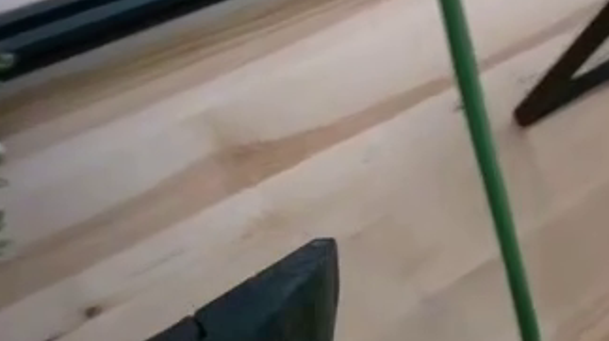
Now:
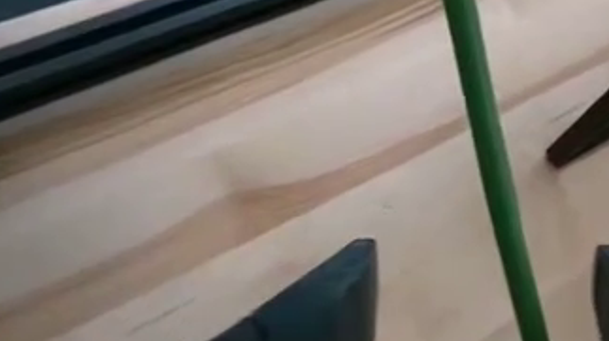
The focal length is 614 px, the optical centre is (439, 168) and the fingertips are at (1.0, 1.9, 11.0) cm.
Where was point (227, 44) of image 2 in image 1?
[214, 12]
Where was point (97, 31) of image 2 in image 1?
[86, 0]
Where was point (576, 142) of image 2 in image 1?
[541, 102]
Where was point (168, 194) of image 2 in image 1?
[160, 151]
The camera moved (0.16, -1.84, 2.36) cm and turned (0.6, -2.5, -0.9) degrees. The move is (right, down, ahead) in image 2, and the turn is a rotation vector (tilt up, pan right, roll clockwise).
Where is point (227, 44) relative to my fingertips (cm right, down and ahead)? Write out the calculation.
Same point in image 1: (214, 12)
Lens distortion: small
With the camera's turn undone = (214, 12) rotated by (-0.6, 2.5, 0.9) degrees = (247, 18)
Disparity in y = 18 − 44 = -26 px
Pixels from centre = 18 − 168 = -150 px
Depth = (focal length × move down − pixels from centre × move ahead) ÷ disparity = (614 × (-1.84) − (-150) × 2.36) ÷ (-26) = (-1129.76 − (-354)) ÷ (-26) = -775.76 ÷ (-26) = 29.8 cm
Right of the camera = (x − centre x) × depth ÷ focal length = (227 − 439) × 29.8 ÷ 614 = -10.3 cm
Down from the camera = (y − centre y) × depth ÷ focal length = (44 − 168) × 29.8 ÷ 614 = -6.0 cm
Offset = (right, down, depth) − fingertips = (-10.3, -6.0, 29.8) − (1.0, 1.9, 11.0) = (-11.3, -7.9, 18.8) cm
Would closing now pinch that exact spot? no
